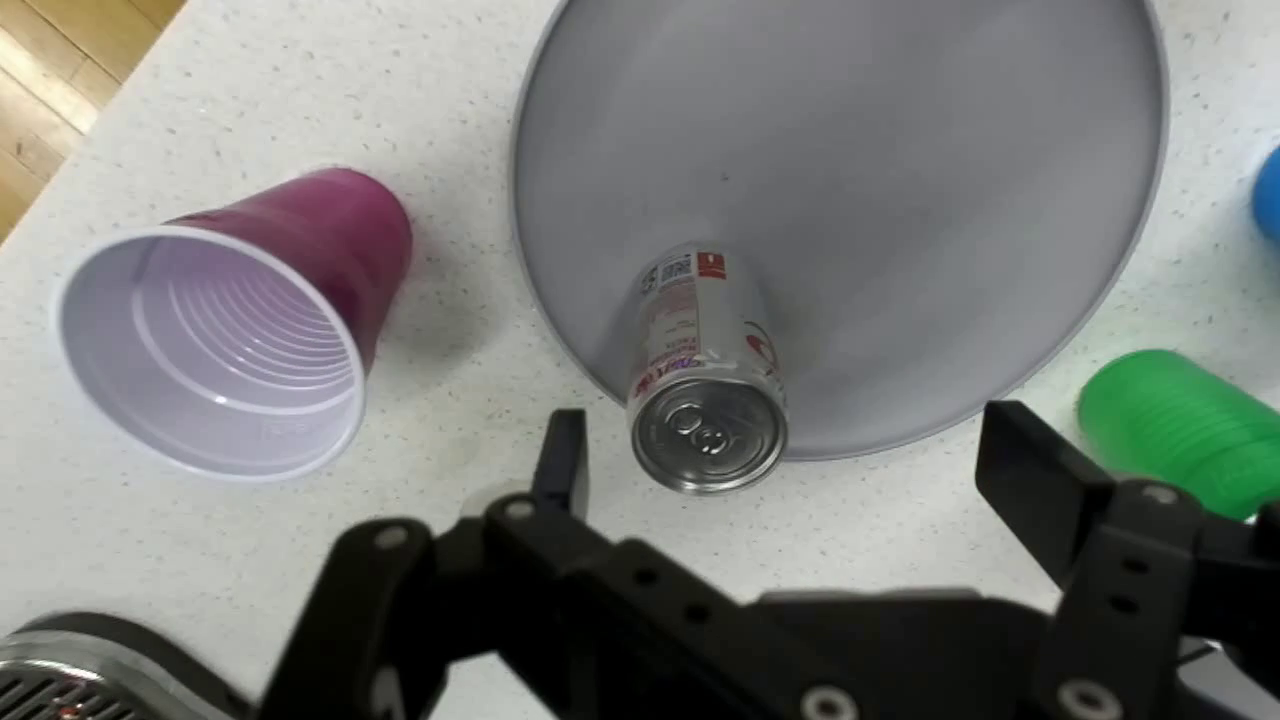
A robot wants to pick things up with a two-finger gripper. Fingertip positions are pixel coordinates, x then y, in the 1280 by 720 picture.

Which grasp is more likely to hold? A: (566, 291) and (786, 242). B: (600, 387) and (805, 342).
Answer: B

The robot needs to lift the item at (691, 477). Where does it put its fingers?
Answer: [[604, 392], [807, 375]]

